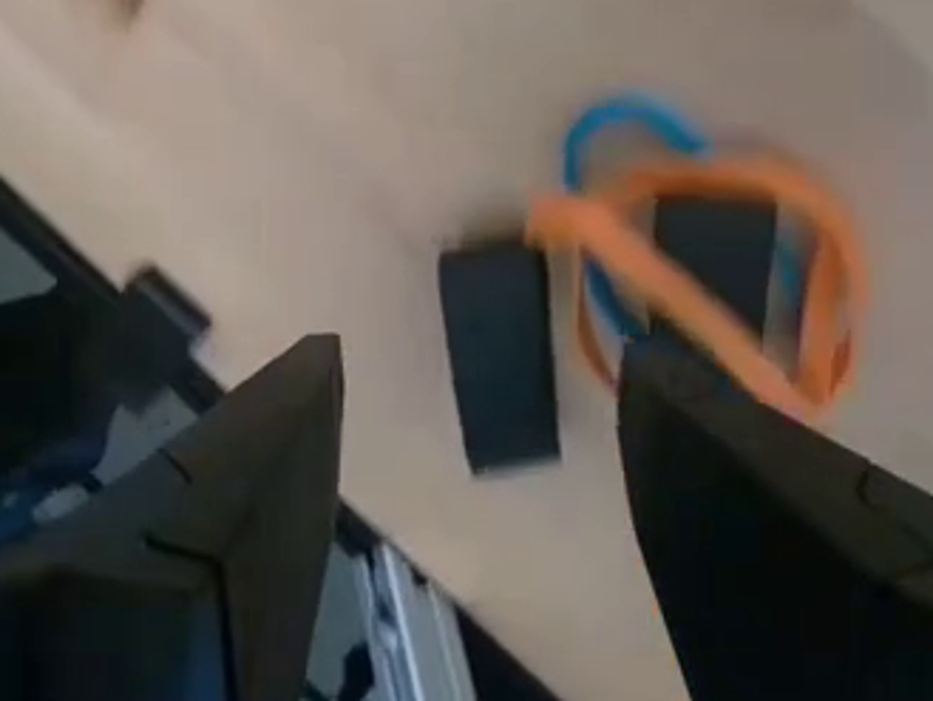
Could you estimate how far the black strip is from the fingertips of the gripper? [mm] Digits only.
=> 81
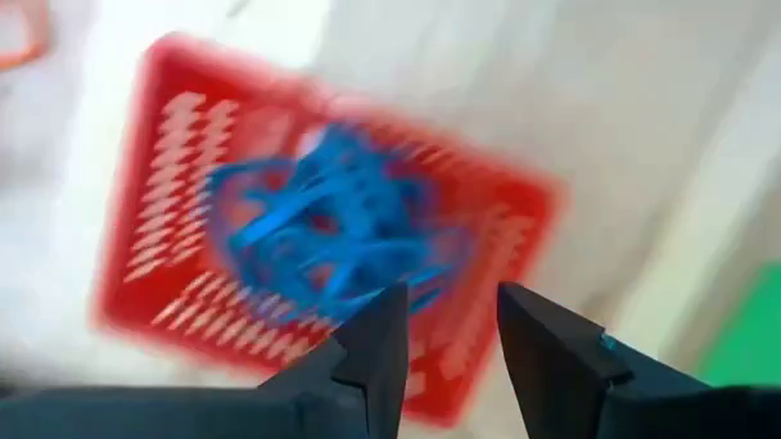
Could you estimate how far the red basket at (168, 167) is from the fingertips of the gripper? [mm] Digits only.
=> 129
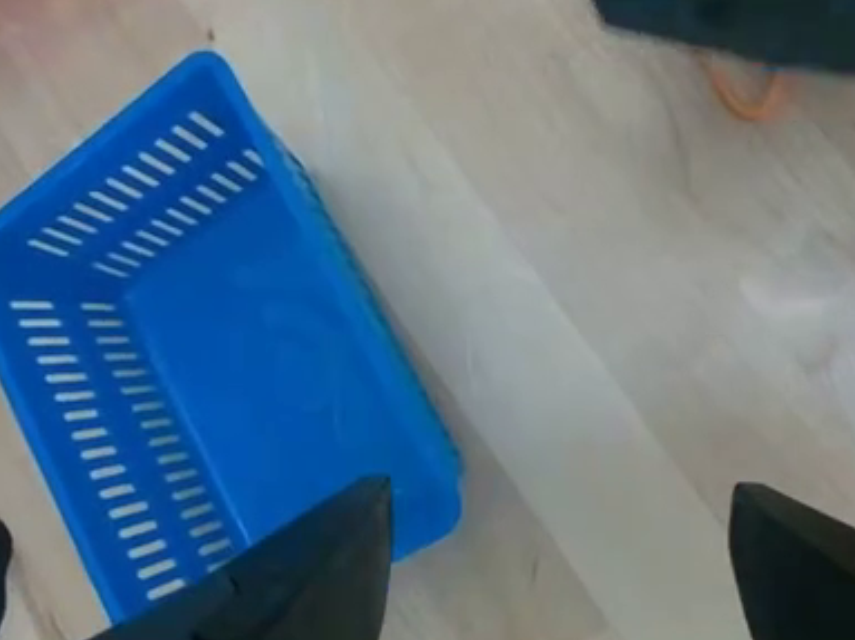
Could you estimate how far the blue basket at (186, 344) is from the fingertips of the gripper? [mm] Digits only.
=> 206
